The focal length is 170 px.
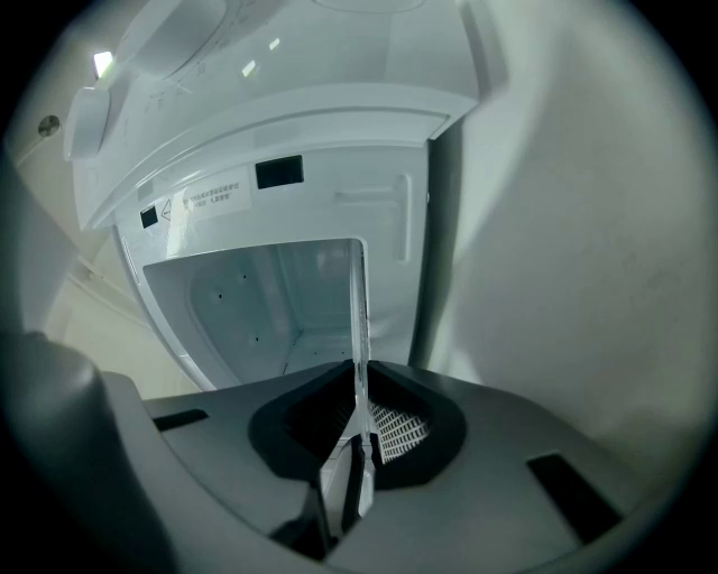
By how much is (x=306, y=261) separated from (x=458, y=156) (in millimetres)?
344

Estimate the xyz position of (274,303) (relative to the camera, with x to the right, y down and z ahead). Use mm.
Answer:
(-191, 41, 347)

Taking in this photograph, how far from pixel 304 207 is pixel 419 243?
56mm

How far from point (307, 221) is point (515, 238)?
8.4 centimetres

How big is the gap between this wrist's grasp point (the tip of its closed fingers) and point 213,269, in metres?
0.21

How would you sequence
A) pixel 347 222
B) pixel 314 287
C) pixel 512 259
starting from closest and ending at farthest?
pixel 512 259
pixel 347 222
pixel 314 287

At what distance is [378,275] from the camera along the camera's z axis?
0.09 metres

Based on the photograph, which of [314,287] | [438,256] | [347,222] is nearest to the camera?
[347,222]

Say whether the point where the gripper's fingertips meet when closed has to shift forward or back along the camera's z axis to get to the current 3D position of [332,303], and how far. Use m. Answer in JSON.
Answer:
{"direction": "forward", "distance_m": 0.306}

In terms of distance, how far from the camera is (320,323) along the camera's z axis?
0.44 metres

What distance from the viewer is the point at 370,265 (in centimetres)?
8.3

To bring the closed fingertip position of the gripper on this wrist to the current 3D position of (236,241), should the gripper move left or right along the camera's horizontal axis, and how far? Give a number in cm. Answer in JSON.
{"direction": "left", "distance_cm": 5.7}

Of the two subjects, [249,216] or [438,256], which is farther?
[438,256]

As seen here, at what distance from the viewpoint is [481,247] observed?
65 mm

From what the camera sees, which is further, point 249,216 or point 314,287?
point 314,287

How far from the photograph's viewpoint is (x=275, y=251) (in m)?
0.34

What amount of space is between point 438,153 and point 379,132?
0.05 metres

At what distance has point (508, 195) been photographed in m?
0.05

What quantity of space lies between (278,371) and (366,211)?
0.36 m

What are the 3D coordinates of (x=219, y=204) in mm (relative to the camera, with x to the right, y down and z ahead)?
(-70, -40, 65)

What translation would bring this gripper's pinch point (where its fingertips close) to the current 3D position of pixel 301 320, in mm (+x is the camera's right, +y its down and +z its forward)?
(-151, 41, 320)

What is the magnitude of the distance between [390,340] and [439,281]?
49 mm

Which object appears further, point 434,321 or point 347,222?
point 434,321

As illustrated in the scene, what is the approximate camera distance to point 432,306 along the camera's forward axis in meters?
0.11

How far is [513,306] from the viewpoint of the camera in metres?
0.05

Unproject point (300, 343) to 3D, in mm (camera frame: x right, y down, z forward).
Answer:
(-153, 148, 398)

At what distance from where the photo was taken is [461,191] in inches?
2.78
